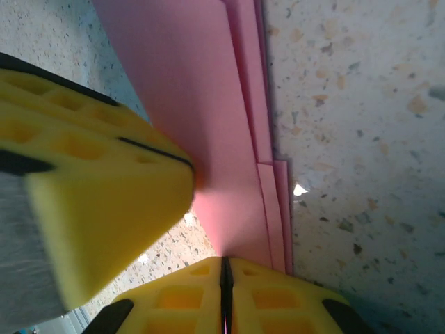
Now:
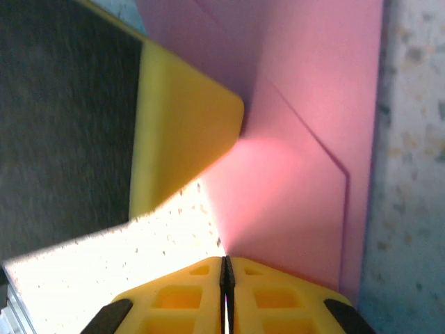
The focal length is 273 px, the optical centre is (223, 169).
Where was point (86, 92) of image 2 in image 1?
out of view
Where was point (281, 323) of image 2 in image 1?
on the gripper
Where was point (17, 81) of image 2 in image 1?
out of view
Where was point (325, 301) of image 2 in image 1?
on the gripper
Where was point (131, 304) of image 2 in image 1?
on the gripper
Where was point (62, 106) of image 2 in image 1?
out of view
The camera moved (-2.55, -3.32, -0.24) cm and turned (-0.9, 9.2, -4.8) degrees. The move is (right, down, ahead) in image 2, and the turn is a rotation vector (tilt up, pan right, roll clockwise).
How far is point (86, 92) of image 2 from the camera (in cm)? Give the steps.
Match in image 1: out of view, so can't triangulate
Depth: about 4.2 cm
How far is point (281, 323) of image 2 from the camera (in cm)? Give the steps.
Match in image 1: it moves with the camera, so can't triangulate
Depth: about 5.7 cm
